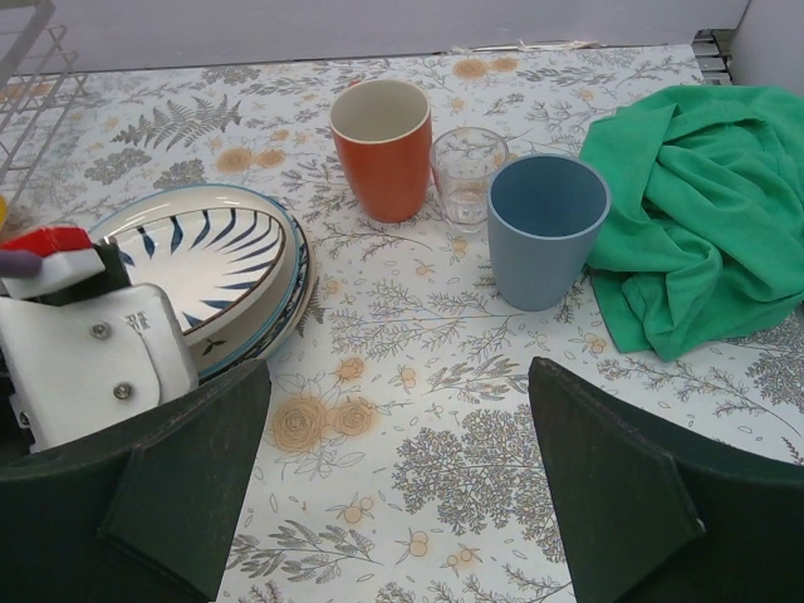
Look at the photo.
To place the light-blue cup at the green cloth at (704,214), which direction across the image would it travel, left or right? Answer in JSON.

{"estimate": "right"}

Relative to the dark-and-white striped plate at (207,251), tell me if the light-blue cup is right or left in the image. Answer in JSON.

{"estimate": "right"}

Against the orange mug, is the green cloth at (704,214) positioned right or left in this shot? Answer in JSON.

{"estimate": "right"}

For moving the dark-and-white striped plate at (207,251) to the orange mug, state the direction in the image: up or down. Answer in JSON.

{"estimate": "up"}

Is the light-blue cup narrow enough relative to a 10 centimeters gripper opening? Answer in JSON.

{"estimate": true}

